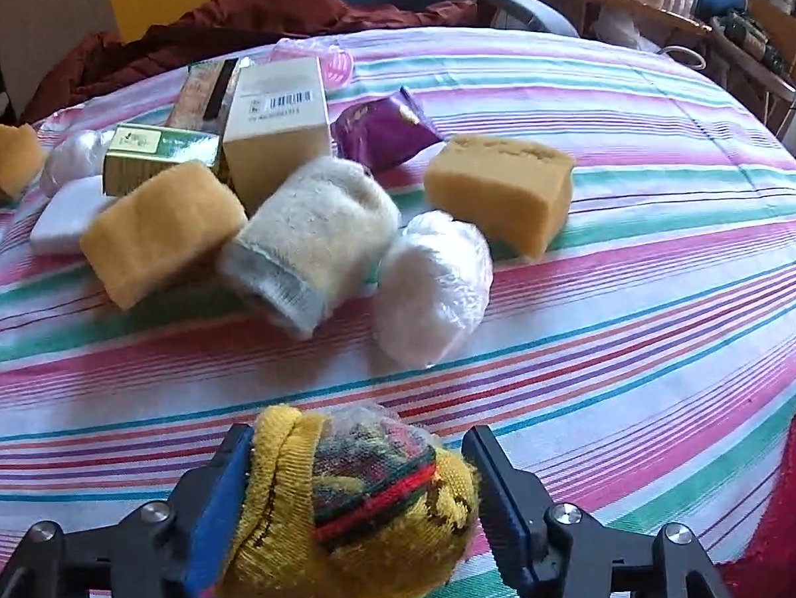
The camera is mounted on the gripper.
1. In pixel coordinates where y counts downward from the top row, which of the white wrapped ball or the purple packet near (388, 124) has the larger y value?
The white wrapped ball.
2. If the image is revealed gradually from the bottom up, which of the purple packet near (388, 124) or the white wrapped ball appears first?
The white wrapped ball.
